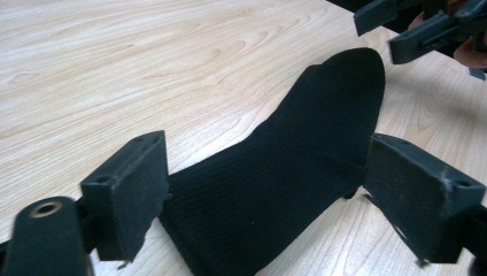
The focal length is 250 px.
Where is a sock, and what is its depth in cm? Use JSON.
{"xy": [250, 196], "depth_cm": 16.3}
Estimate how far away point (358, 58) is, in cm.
29.9
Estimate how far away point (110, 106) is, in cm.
20.6
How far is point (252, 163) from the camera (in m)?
0.181
